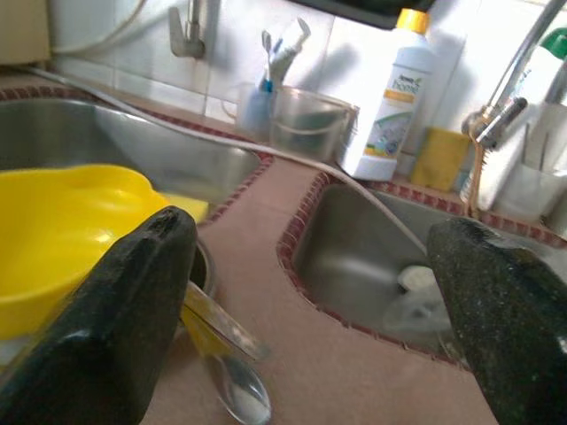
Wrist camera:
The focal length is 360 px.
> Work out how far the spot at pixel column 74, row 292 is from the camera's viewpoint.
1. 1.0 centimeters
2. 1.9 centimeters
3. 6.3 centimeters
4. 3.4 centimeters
3
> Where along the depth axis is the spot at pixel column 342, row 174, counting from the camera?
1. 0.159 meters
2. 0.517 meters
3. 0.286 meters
2
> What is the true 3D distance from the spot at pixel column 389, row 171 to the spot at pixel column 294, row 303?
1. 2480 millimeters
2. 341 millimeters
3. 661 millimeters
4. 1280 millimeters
2
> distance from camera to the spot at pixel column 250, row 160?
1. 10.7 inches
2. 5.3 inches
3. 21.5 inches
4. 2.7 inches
3
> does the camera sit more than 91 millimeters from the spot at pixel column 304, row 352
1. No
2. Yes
2
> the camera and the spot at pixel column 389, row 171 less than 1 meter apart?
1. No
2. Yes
2
